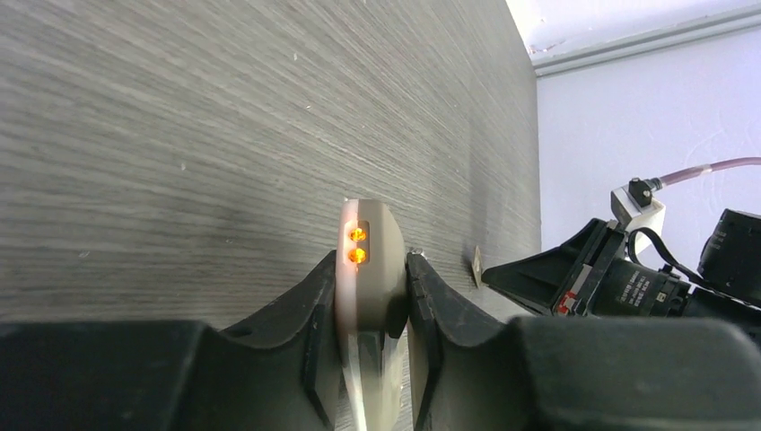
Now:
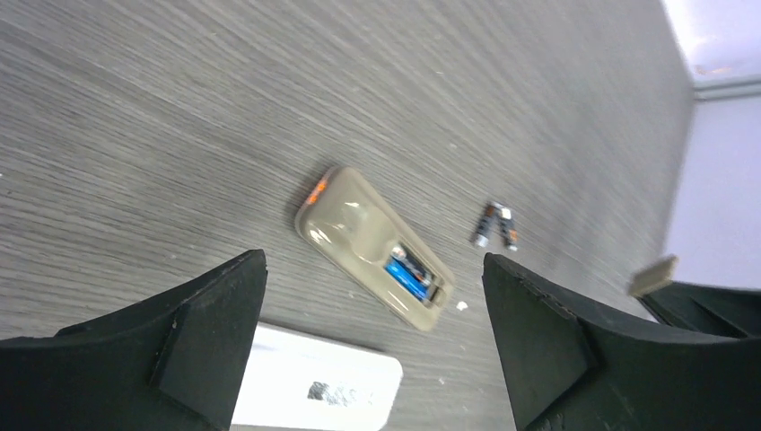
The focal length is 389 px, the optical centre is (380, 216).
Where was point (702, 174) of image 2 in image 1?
[554, 145]
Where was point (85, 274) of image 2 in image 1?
out of view
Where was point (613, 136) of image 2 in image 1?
[489, 130]
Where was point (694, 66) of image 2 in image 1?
[529, 47]
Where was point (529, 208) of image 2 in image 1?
[439, 237]
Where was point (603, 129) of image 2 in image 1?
[481, 126]
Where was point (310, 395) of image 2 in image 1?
out of view
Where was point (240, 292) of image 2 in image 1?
on the gripper
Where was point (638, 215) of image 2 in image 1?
[519, 198]
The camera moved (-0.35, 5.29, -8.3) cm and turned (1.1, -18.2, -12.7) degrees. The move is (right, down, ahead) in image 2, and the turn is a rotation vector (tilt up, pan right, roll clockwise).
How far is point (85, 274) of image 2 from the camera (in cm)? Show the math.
Match in image 1: out of view, so can't triangulate
Depth ≈ 15.9 cm
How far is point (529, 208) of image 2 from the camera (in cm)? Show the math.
Match in image 1: (439, 237)
Lens distortion: small
Corrected for the turn = (439, 237) rotated by (-1.1, 18.2, 12.7) degrees = (568, 276)
Disparity in y = 276 − 208 = 68 px
Pixels from centre = 276 − 216 = 60 px
Depth = (focal length × move down − pixels from centre × move ahead) ÷ disparity = (389 × 5.29 − 60 × (-8.3)) ÷ 68 = (2057.81 − (-498)) ÷ 68 = 2555.81 ÷ 68 = 37.6 cm
